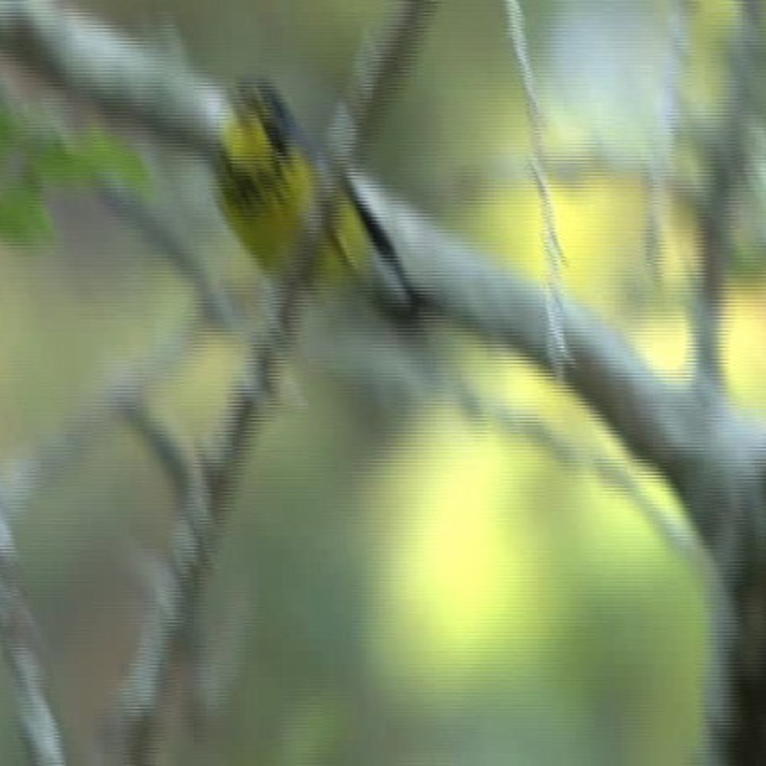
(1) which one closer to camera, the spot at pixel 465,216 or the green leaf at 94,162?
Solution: Out of the spot at pixel 465,216 and the green leaf at 94,162, closest to the camera is the green leaf at 94,162.
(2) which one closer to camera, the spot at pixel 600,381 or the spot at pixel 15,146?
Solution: Out of the spot at pixel 600,381 and the spot at pixel 15,146, closest to the camera is the spot at pixel 15,146.
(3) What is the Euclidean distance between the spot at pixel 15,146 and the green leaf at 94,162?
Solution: A straight line from the spot at pixel 15,146 to the green leaf at 94,162 would be 3.3 centimeters long.
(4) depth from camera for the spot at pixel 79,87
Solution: The picture puts the spot at pixel 79,87 at a depth of 104.8 centimeters.
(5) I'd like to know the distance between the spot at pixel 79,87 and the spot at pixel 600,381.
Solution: The actual distance between the spot at pixel 79,87 and the spot at pixel 600,381 is close to 38.0 centimeters.
